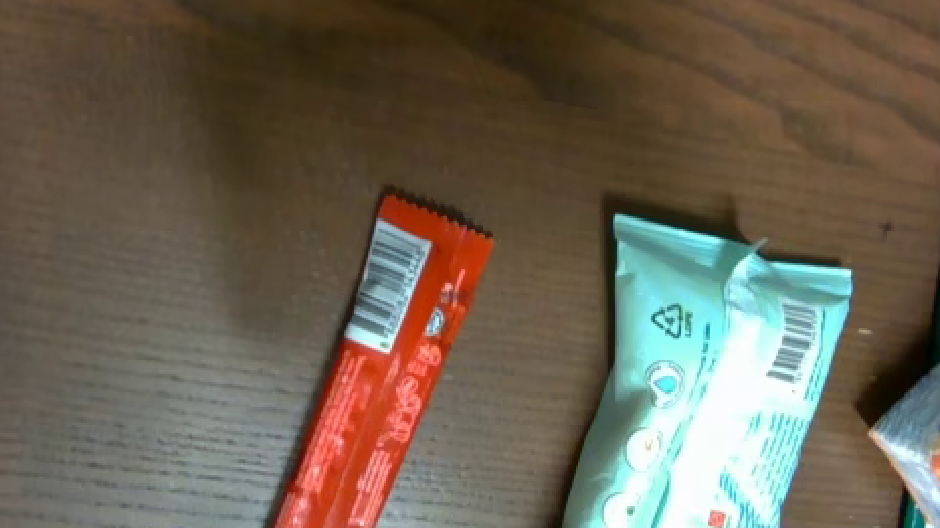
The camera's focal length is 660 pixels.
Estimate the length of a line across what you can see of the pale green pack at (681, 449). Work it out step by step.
Real span ~ 6.7 cm
Opposite edges: (590, 428), (793, 475)
Span in the image = sqrt((793 - 590)**2 + (475 - 428)**2) = 208 px
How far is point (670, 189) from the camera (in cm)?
19.9
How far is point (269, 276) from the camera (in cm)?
17.9
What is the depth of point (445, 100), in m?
0.181
